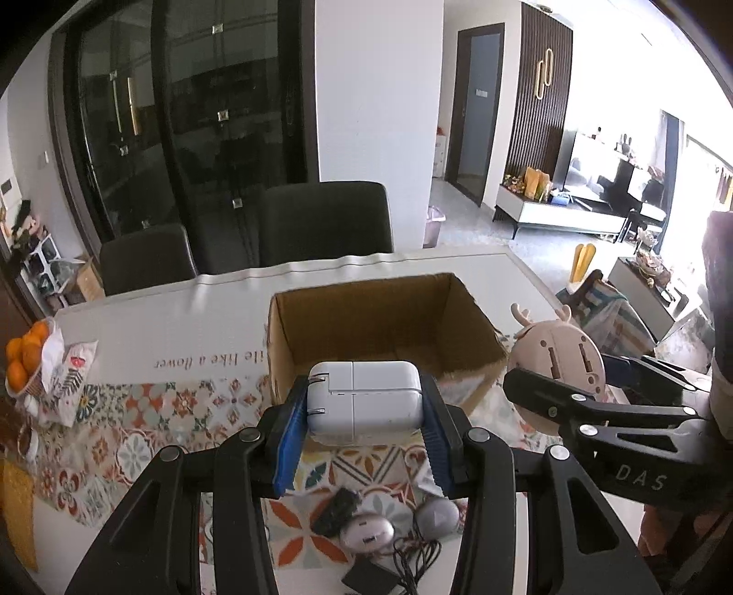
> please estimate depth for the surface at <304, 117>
approx. 104.2 cm
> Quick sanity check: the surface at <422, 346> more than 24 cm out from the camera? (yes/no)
yes
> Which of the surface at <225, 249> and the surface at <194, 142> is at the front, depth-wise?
the surface at <194, 142>
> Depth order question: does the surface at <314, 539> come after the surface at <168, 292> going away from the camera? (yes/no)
no
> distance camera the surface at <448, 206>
approx. 269.2 cm
